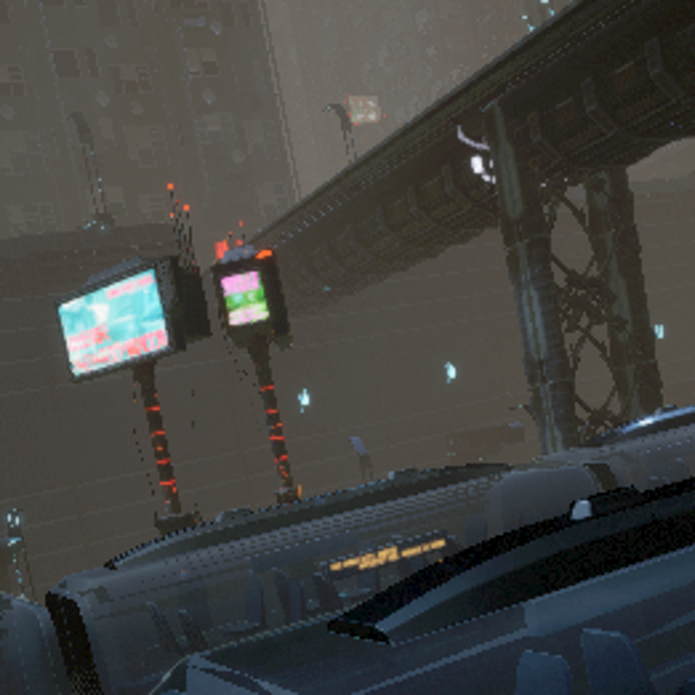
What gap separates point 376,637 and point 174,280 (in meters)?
11.1

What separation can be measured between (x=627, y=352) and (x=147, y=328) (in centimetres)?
1151

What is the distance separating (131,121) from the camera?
137 feet

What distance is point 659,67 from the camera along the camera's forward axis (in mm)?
16157

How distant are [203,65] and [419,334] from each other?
1794 centimetres

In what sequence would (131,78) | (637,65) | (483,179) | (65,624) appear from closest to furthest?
(65,624), (637,65), (483,179), (131,78)

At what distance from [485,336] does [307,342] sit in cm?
805

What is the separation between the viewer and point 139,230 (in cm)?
2961

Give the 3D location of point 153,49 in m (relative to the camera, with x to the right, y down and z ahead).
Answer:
(-9.32, -13.28, 42.36)

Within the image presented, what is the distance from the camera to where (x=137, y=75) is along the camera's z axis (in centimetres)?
4238

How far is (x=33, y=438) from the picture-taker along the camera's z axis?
2558 cm

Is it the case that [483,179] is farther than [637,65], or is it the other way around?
[483,179]

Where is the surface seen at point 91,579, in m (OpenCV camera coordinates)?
(-8.14, 7.32, 25.40)

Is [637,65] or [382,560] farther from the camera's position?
[637,65]

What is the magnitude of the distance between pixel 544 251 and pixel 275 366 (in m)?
13.2

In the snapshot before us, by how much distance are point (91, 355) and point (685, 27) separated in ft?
36.9

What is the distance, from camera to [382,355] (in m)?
32.9

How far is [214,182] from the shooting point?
41687 mm

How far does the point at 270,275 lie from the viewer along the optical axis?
15707mm

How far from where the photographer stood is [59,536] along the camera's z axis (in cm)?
2516

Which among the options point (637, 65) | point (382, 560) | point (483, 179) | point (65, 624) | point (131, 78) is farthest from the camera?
point (131, 78)

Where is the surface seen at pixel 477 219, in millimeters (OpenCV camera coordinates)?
(2884, -2742, 21853)

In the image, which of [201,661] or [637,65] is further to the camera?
[637,65]
